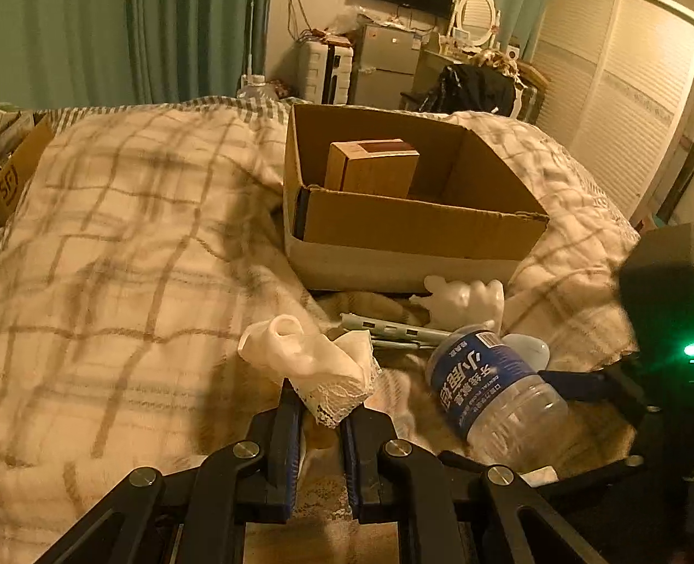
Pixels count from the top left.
Operator: camera to point [243, 63] distance pls
Robot: 190.6 cm
Operator: camera to point [554, 459] distance pls
Robot: 15.3 cm
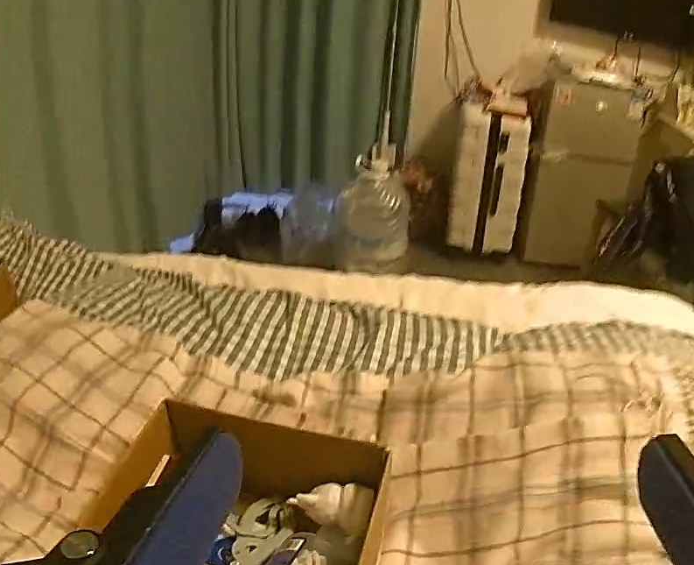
Operator: camera to point [357, 270] distance pls
Robot: 202.2 cm
Operator: camera to point [501, 82] distance pls
Robot: 217.0 cm
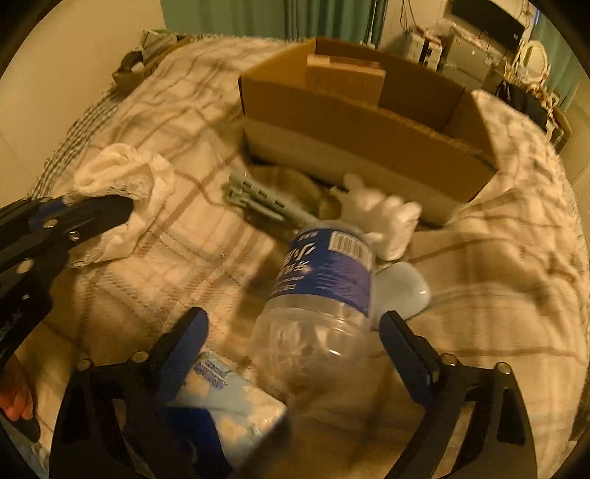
Operator: camera to point [443, 339] distance pls
Robot: 9.9 cm
Operator: camera to point [453, 248] distance pls
Robot: 14.3 cm
